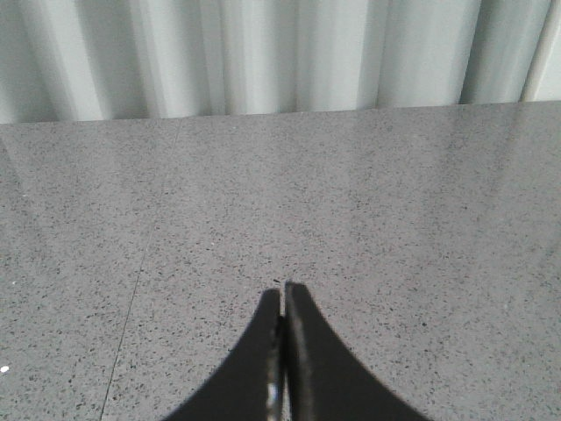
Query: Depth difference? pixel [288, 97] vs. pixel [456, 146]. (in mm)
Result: 99
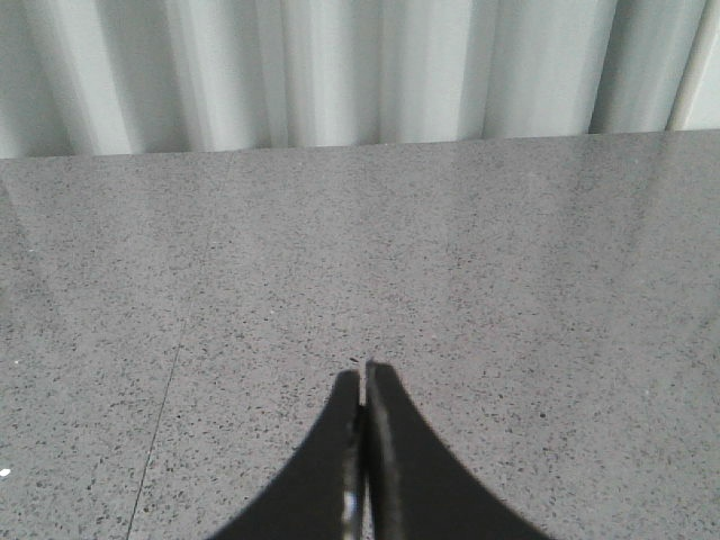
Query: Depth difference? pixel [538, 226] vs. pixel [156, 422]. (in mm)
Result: 180
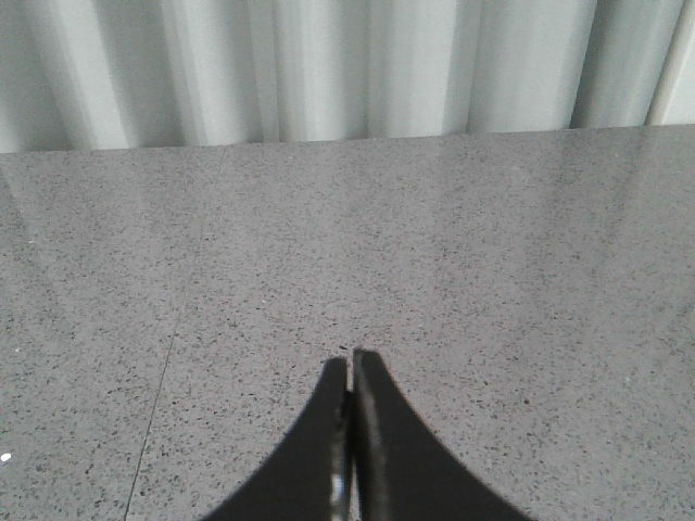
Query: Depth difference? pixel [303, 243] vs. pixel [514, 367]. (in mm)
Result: 122
